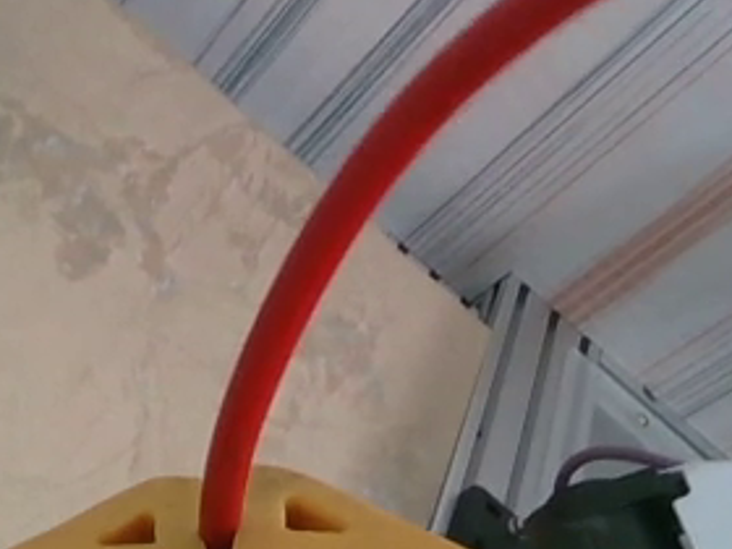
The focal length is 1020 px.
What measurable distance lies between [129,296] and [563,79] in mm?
335

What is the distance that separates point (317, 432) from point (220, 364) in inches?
2.57

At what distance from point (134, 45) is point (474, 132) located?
24.7 cm

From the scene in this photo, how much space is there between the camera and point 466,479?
24.78 inches

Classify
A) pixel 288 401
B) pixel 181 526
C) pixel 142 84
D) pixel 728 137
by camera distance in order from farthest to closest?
pixel 728 137 → pixel 142 84 → pixel 288 401 → pixel 181 526

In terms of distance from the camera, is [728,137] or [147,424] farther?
[728,137]

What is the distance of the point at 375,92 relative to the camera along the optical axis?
738mm

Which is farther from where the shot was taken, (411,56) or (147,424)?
(411,56)

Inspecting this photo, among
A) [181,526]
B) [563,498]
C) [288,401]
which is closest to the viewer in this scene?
[181,526]

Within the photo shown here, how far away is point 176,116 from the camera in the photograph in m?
0.646

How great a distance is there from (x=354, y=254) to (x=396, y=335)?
0.062 meters

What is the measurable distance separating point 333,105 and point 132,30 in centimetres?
16.4

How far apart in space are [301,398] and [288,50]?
0.283m

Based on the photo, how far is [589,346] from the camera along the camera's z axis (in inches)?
31.50

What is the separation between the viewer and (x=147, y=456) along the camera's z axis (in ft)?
1.603

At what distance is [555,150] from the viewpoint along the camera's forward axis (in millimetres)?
727

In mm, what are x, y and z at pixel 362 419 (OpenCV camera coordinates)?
(-4, 81, 600)

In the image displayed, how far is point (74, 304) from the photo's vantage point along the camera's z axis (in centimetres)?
50.7

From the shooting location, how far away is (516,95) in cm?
71.2

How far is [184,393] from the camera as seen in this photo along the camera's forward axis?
0.523 metres

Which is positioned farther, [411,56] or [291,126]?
[291,126]

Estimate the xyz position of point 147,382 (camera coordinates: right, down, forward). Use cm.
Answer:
(-11.0, 5.4, 51.2)

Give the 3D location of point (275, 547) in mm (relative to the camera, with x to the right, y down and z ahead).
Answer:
(-7, 20, 79)
